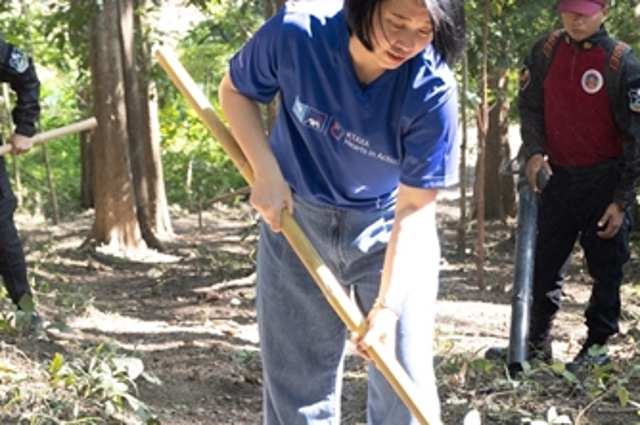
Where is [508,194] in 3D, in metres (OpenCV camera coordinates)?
(2.06, -0.20, 13.06)

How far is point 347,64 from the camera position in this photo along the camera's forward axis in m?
3.15

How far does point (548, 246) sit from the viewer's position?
5795 mm

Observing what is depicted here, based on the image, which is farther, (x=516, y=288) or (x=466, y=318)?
(x=466, y=318)

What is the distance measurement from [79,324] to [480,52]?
4.36m

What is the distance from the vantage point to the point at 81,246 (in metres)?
12.1

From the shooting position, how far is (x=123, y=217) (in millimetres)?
12000

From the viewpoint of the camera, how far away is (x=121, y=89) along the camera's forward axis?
1155 cm

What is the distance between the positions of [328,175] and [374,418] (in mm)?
711

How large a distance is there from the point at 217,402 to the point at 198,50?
1531 cm

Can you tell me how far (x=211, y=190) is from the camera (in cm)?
2004

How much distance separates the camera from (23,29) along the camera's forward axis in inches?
621

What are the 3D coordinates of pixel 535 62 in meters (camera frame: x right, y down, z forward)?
(1.04, -0.73, 5.78)

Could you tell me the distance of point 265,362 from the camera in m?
3.54

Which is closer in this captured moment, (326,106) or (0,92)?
(326,106)

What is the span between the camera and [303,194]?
3377mm

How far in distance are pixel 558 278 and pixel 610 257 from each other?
0.92ft

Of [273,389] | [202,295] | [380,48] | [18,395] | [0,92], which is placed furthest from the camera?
[0,92]

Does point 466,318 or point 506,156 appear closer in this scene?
point 466,318

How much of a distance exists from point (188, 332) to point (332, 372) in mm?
4314

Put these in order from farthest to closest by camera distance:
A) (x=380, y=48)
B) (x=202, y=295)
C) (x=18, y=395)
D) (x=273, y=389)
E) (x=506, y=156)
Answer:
(x=506, y=156), (x=202, y=295), (x=18, y=395), (x=273, y=389), (x=380, y=48)

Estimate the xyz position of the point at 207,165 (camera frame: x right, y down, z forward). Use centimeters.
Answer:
(-197, -83, 2168)

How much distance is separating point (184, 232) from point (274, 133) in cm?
1217
